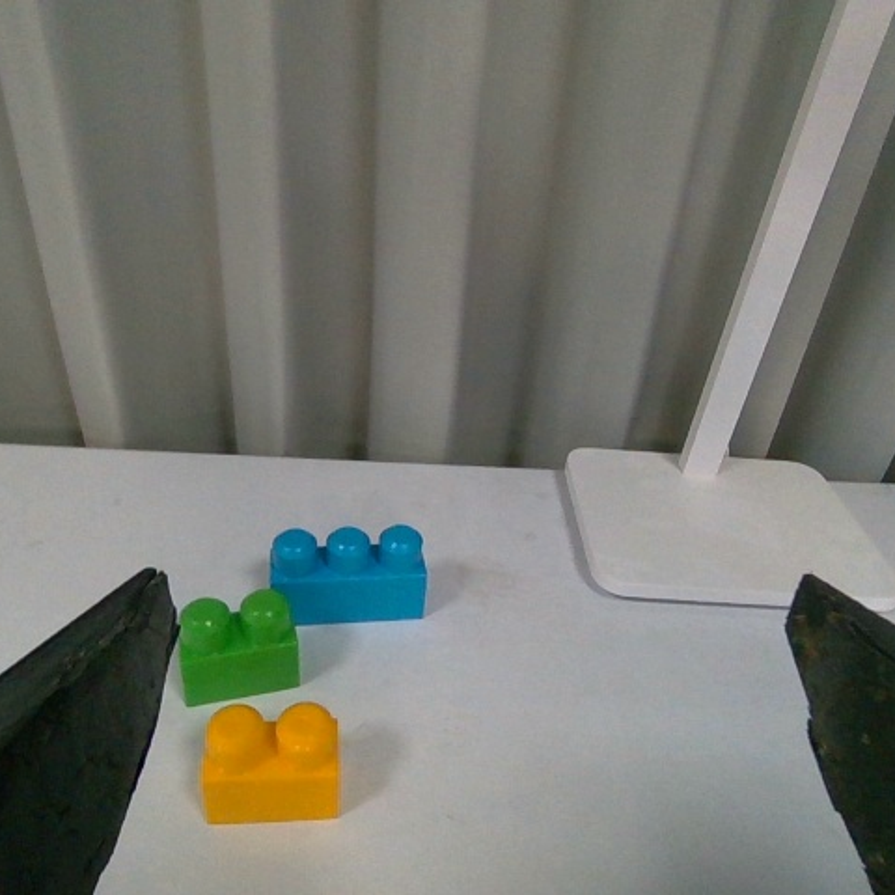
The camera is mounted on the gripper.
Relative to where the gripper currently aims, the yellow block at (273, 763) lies 2.7 in to the left and 8.9 in down.
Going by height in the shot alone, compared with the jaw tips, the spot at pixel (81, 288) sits higher.
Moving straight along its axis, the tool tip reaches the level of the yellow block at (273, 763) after 5.8 in.
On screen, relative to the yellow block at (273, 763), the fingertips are higher.
